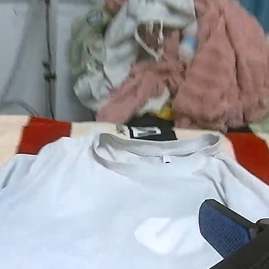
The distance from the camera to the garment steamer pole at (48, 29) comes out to 125.1 cm.
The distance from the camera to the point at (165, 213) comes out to 42.5 cm.
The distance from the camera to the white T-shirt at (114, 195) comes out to 45.0 cm.
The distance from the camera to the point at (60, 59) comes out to 147.8 cm.
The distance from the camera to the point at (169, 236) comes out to 38.6 cm.
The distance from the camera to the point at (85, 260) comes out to 33.3 cm.
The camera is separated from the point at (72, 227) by 37.6 cm.
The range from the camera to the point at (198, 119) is 109.6 cm.
